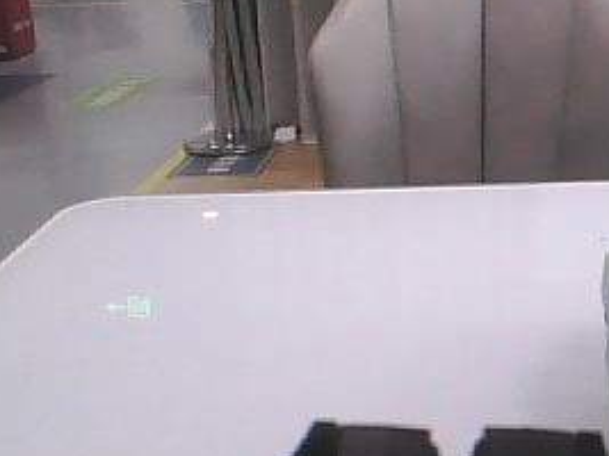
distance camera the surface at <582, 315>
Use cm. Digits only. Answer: 66
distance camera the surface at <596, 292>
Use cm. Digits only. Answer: 69
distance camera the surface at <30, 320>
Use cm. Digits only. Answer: 73
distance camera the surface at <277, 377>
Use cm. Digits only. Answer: 62
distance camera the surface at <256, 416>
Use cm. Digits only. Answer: 58
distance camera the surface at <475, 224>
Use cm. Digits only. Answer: 83
